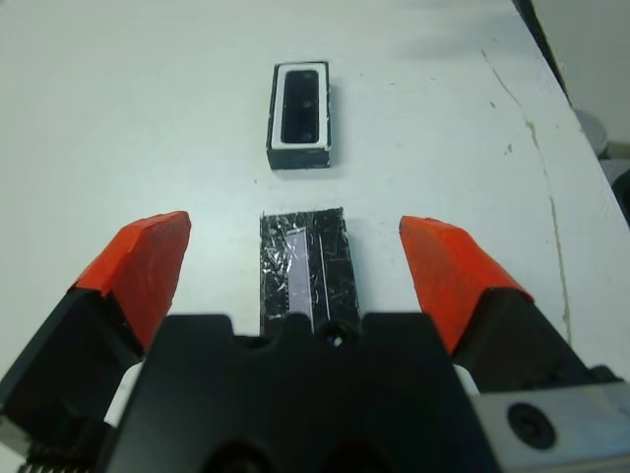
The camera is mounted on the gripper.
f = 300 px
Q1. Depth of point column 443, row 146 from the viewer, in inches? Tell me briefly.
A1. From the viewpoint of this photo, point column 443, row 146 is 9.5 inches away.

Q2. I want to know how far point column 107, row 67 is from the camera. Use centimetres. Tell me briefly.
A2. Seen from the camera, point column 107, row 67 lies at a depth of 29.2 centimetres.

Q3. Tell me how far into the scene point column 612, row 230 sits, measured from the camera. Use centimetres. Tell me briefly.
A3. In camera coordinates, point column 612, row 230 has a depth of 20.1 centimetres.

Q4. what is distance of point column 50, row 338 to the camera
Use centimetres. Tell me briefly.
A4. The camera sees point column 50, row 338 at a depth of 6.1 centimetres.

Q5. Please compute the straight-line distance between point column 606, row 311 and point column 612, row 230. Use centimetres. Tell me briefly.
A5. The 3D distance between point column 606, row 311 and point column 612, row 230 comes to 6.5 centimetres.

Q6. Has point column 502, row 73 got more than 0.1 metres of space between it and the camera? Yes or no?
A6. Yes.

